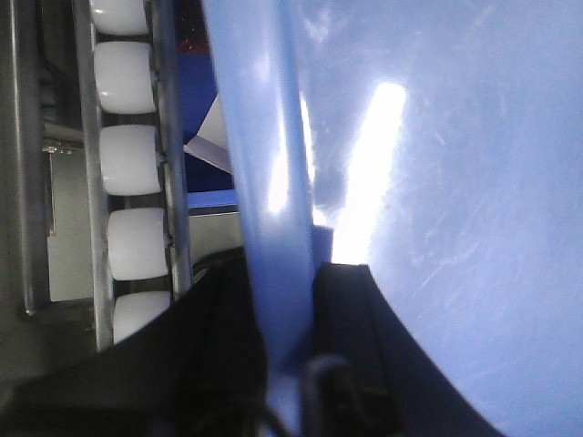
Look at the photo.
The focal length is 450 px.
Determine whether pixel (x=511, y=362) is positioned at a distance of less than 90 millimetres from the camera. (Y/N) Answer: N
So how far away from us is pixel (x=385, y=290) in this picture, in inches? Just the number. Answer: 6.9
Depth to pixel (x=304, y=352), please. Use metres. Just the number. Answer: 0.101
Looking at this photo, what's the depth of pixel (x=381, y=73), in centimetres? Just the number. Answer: 15.1
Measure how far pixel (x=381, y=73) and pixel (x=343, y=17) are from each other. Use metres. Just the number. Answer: 0.022
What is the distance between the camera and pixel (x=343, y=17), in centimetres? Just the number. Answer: 14.8
